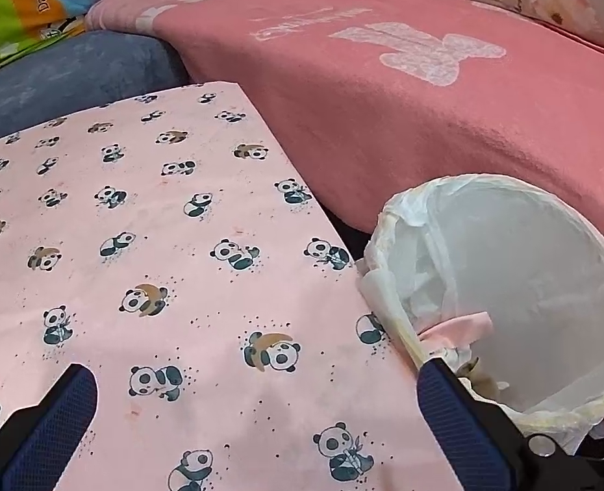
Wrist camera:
Input: Now find how far the pink panda-print tablecloth at pixel (92, 239) is from the surface at (75, 109).
Output: 50 cm
Input: I want to know how far the bin at pixel (592, 247) is from the camera.
Output: 30 cm
Input: what depth is the surface at (390, 406) at
Output: 22 cm
Input: Find the distance between the pink panda-print tablecloth at pixel (92, 239) and the camera.
Output: 31 cm
